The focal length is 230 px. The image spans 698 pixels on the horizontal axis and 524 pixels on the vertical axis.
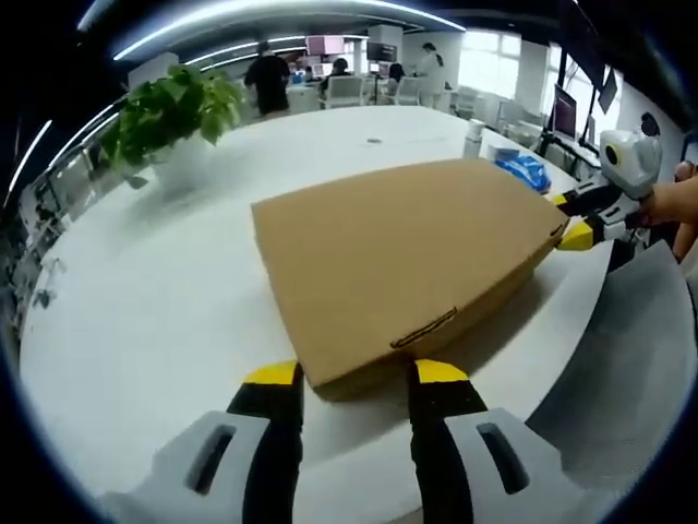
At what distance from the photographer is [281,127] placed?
0.711 meters

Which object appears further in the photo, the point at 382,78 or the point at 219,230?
the point at 382,78

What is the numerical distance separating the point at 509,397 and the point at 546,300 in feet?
0.455

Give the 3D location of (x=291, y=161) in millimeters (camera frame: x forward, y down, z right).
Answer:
(464, -219, -147)

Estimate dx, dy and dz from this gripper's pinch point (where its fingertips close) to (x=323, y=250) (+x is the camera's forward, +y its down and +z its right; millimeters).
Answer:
(8, -56, -17)

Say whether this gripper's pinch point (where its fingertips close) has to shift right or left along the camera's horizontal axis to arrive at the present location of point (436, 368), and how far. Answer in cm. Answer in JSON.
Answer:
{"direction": "right", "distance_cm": 4.0}

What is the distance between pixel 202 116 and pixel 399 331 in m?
0.457

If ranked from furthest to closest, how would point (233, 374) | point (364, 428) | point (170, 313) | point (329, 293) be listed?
1. point (170, 313)
2. point (233, 374)
3. point (364, 428)
4. point (329, 293)

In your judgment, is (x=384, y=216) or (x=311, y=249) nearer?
(x=311, y=249)

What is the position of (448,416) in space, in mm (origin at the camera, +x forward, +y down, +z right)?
(61, 53, 31)

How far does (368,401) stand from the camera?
0.155 meters

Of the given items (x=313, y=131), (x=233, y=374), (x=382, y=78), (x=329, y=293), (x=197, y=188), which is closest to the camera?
(x=329, y=293)

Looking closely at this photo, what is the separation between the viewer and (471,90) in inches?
128.86

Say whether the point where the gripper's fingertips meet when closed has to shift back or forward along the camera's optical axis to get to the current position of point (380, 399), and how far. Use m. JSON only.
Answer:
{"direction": "forward", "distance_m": 0.032}

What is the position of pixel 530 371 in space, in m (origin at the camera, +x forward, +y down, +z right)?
(0.156, 0.108, 0.167)

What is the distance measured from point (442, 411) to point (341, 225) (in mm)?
119

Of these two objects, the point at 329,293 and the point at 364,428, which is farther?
the point at 364,428

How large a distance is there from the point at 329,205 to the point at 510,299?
0.216 m

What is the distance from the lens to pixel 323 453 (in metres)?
0.124

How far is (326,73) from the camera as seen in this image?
2456 mm

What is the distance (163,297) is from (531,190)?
0.467 m

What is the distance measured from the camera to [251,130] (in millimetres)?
734

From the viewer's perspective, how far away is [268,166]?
0.451 meters

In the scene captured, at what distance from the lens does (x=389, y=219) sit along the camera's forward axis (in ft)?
0.499

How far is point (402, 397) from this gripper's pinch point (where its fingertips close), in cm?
7.6

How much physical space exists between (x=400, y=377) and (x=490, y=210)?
0.156 m

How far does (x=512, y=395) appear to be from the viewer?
0.144 metres
